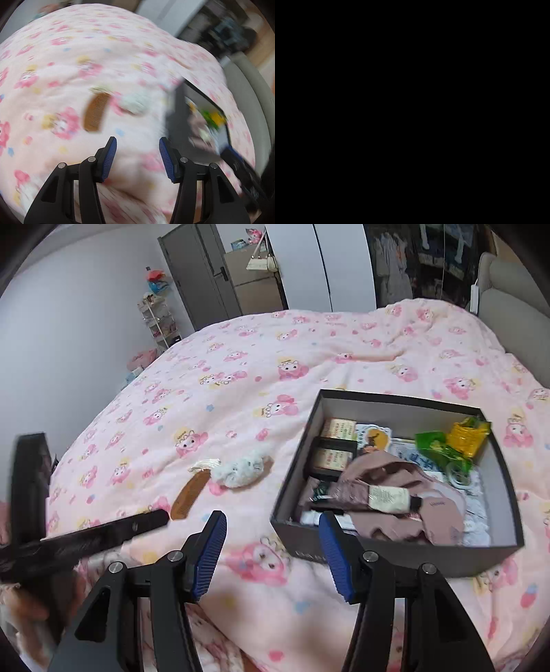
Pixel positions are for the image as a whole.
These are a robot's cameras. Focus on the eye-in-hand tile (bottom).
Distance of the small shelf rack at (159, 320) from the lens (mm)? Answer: That's 1820 mm.
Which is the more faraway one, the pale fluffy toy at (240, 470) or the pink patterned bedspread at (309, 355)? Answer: The pink patterned bedspread is farther.
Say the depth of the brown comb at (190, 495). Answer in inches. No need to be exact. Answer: It's 14 in away.
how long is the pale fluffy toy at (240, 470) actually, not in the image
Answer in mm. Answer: Probably 98 mm.
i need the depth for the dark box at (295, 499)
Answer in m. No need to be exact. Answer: It's roughly 0.26 m from the lens.
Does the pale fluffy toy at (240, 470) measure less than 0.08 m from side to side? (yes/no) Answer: yes
